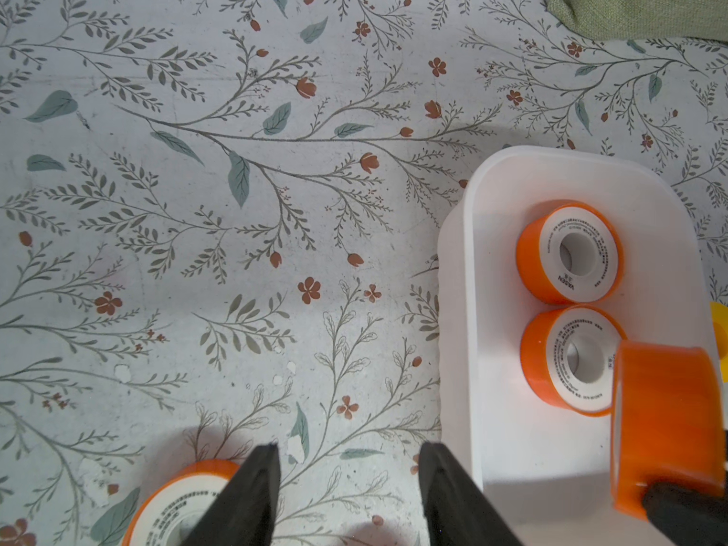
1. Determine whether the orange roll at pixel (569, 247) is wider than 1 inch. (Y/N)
Y
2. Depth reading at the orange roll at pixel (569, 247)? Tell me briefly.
Depth: 9.7 inches.
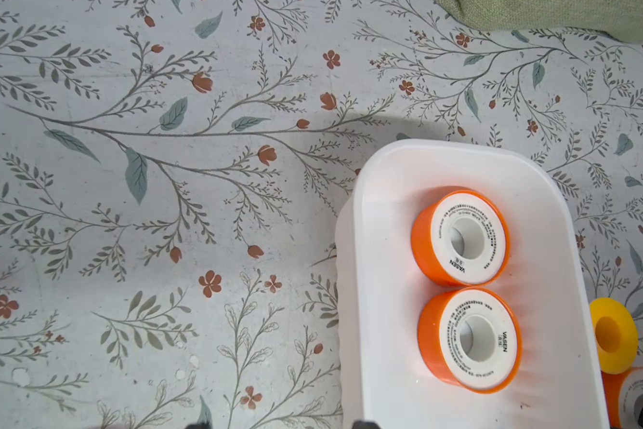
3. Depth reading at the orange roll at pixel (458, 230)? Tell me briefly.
Depth: 10.1 inches.
